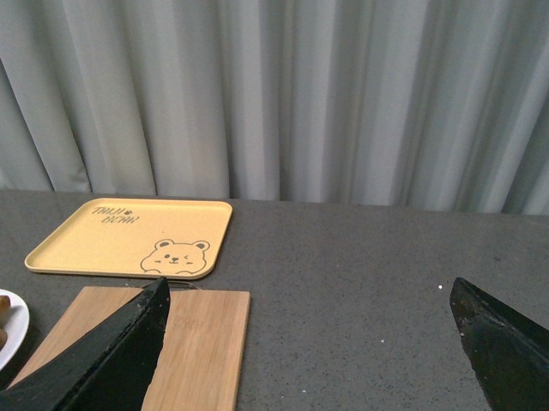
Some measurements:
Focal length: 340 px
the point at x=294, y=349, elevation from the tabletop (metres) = 0.000
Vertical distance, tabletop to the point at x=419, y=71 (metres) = 0.265
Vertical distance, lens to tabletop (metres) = 0.352
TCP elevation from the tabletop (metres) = 0.283
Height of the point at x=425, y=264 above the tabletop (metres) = 0.000
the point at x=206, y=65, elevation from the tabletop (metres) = 0.274
